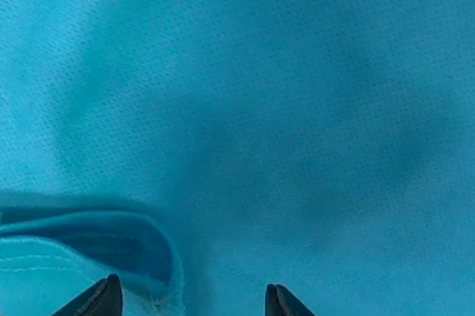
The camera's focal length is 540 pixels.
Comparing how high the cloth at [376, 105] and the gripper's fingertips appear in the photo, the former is higher.
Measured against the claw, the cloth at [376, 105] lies right.
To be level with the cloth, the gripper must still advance 5 cm.
